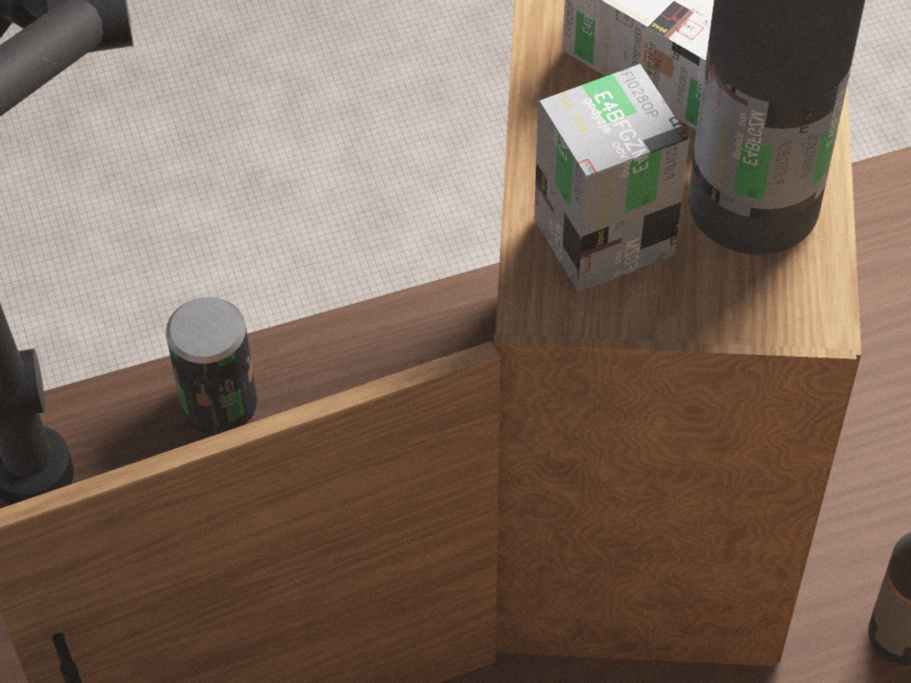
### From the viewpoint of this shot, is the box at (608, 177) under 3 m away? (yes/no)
yes

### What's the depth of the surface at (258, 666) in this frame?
approximately 1.64 m

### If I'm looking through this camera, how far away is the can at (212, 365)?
approximately 1.82 m

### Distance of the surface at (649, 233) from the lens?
approximately 1.42 m

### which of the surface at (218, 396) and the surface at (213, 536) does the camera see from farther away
the surface at (218, 396)

